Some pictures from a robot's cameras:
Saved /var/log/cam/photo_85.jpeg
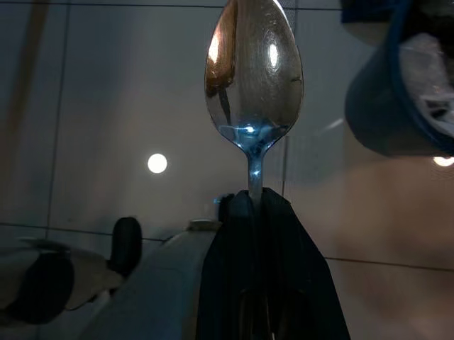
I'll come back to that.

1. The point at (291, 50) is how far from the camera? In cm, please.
11
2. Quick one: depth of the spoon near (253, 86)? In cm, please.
11
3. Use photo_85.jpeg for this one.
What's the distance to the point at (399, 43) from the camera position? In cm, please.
35
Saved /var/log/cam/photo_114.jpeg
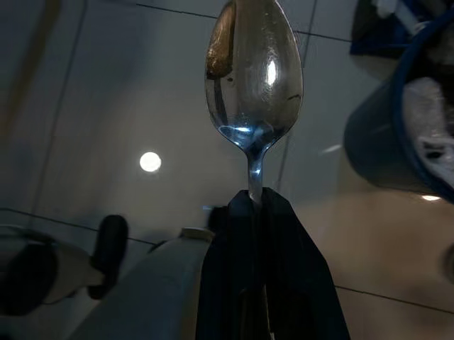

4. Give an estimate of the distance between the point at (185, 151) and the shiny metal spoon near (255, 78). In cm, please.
54
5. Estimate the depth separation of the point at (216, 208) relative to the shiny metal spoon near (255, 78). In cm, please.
51
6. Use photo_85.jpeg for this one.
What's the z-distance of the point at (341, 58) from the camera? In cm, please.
62
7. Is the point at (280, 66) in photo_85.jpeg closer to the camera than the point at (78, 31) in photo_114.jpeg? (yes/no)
Yes.
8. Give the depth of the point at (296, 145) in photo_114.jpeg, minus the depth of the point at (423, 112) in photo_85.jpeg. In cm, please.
30
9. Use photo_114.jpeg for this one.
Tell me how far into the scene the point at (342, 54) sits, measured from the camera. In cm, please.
64
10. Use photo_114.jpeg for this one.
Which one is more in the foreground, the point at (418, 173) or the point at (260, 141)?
point at (260, 141)
